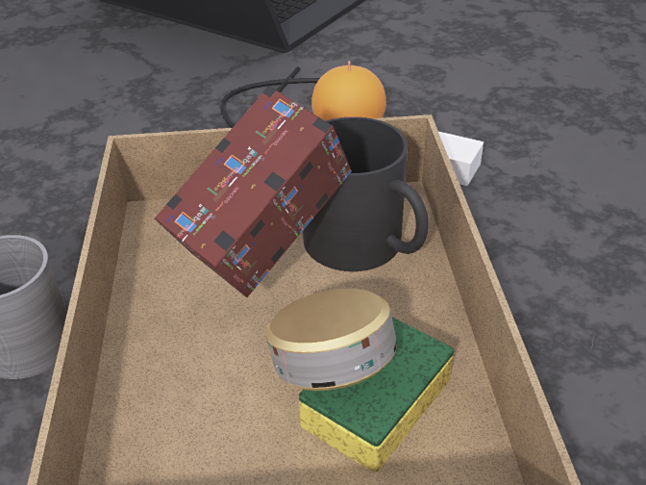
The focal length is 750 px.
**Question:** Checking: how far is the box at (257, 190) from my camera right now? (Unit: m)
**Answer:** 0.512

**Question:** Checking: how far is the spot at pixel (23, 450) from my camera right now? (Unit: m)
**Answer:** 0.516

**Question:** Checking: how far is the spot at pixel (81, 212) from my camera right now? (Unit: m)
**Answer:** 0.723

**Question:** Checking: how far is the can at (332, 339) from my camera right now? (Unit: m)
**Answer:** 0.469

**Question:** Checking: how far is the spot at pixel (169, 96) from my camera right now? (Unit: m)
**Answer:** 0.895

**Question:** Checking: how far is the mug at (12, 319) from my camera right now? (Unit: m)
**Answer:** 0.528

